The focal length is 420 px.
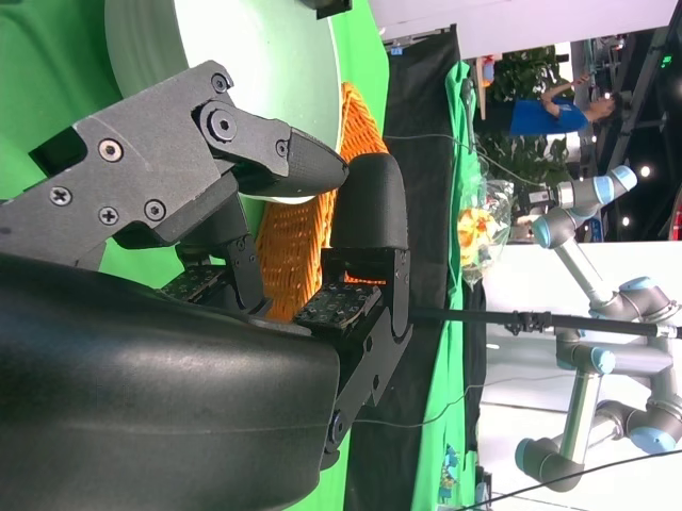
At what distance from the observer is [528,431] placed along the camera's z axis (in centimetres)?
173.9

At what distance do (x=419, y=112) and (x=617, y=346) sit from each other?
1.122 meters

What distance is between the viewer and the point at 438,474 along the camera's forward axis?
0.825 metres

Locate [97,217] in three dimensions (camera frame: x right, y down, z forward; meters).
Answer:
(-0.051, -0.008, 0.084)

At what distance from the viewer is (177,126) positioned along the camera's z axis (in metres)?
0.099

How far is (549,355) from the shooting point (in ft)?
5.107

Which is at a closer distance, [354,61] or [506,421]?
[354,61]

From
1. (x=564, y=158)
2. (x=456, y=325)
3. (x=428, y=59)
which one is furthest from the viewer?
(x=564, y=158)

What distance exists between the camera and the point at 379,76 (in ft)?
2.482

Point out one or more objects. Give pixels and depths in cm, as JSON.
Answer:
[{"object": "bowl", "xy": [250, 54], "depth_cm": 31.3}]

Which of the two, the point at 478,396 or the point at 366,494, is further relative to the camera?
the point at 478,396

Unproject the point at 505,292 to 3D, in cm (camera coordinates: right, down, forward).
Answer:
(73.7, 17.6, 192.0)

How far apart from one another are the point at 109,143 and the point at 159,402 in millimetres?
55

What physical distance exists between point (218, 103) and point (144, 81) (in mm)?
155

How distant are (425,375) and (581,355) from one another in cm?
70.7

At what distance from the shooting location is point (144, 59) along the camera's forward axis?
0.720 feet

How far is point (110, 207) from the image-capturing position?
0.086 metres

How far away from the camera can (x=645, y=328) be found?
717 millimetres
